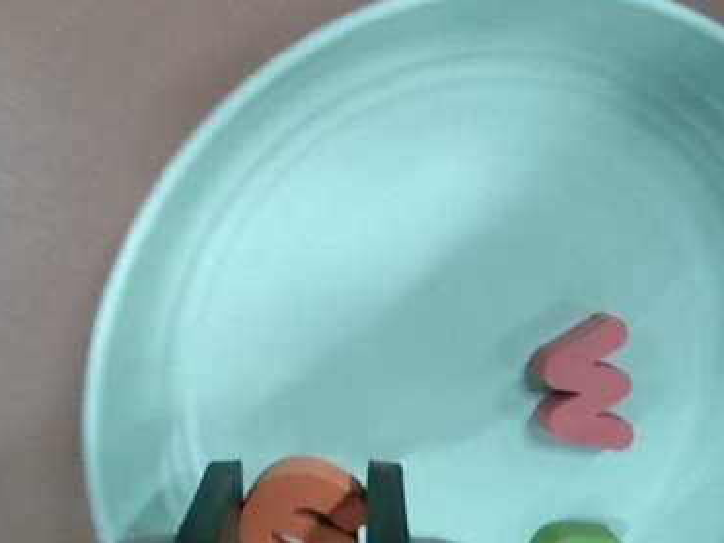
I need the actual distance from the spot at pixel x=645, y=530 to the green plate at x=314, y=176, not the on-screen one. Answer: 0.135 m
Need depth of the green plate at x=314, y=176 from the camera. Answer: 0.177 m
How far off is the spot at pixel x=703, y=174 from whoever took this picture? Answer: 0.191 m
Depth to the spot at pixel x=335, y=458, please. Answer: 0.193 m
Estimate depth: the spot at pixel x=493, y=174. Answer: 0.187 m
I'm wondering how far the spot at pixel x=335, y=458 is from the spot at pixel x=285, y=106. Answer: 0.089 m
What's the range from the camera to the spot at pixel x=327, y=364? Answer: 0.188 m
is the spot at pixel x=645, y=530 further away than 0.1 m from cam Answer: Yes
